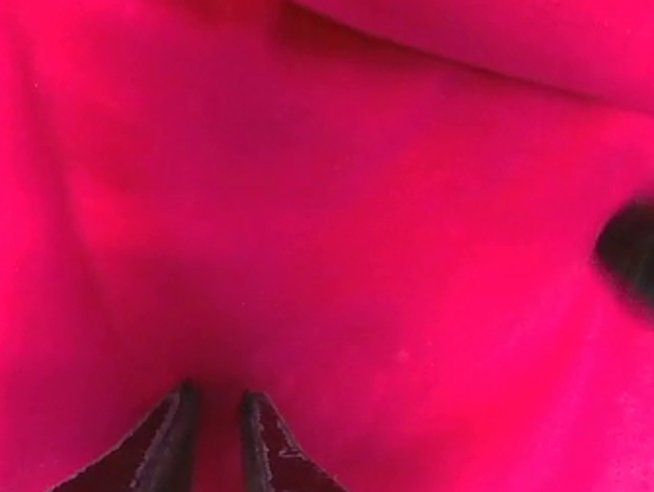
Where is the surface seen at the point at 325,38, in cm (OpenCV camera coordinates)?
(-0.1, -3.4, 13.1)

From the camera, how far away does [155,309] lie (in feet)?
0.442

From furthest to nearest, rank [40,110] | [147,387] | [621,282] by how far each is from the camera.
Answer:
[621,282] → [147,387] → [40,110]

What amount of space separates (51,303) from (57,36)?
4.3 cm

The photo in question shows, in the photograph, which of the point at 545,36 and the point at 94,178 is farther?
the point at 545,36

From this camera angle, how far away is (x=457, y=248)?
153mm

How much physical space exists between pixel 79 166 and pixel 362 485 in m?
0.089

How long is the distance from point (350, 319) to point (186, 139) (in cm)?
4.8

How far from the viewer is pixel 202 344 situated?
0.140 m

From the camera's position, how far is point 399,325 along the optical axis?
153 mm

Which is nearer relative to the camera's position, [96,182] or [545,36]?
[96,182]

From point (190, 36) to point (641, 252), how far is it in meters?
0.097

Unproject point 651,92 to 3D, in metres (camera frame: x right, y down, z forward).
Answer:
(0.062, -0.029, 0.158)

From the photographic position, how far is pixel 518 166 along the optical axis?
15.4 cm

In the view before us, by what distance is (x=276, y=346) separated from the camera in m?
0.146

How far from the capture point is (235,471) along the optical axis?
151mm

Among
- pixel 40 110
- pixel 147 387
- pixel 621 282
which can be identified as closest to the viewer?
pixel 40 110

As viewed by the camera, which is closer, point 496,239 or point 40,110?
point 40,110

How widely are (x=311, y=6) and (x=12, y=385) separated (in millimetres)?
81

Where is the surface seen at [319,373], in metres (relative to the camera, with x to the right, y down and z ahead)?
(-0.002, 0.025, 0.151)

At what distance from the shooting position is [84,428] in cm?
13.5

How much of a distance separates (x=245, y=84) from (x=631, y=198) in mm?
87

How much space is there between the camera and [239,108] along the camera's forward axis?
0.129 meters
